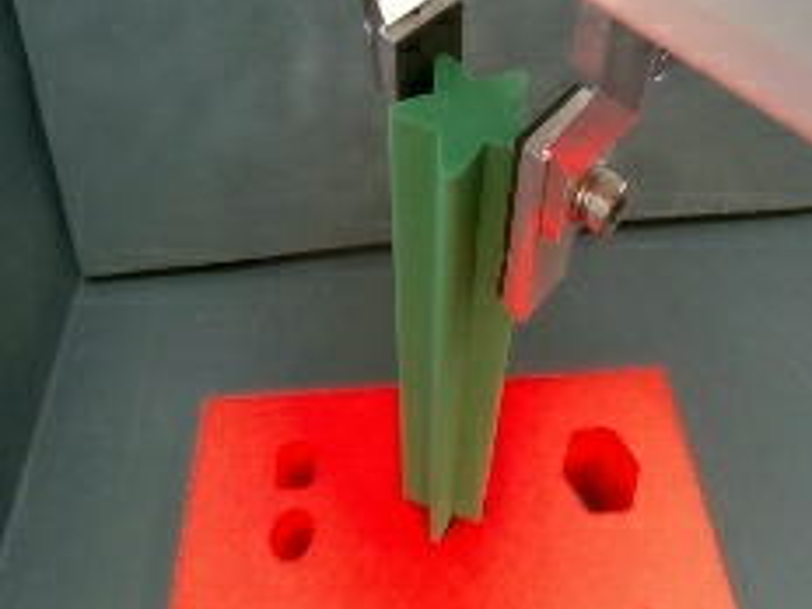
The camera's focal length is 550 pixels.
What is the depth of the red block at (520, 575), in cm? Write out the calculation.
Physical size ≈ 22.8 cm
Opposite edges: (176, 575), (726, 575)
Size in pixels = 726 - 176 = 550 px
Depth = focal length · physical size / size in pixels = 550 · 22.8 / 550 = 22.8 cm
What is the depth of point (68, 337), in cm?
34.2
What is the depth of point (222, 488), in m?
0.24
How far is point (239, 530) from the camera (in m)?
0.23
